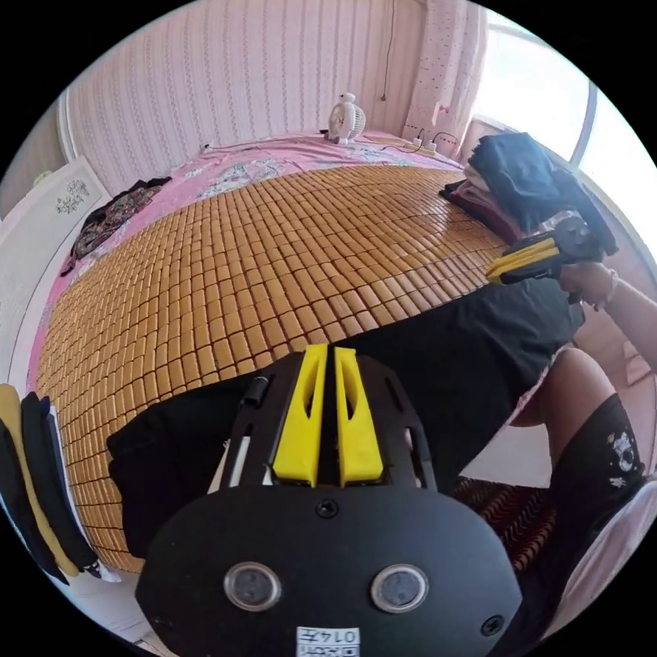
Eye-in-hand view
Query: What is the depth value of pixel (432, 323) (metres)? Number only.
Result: 0.258
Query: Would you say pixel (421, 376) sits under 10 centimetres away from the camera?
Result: no
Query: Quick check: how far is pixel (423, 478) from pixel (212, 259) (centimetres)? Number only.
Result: 40.7
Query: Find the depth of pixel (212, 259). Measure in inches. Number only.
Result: 13.1
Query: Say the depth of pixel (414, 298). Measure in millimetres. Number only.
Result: 288
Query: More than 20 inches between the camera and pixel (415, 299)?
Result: no
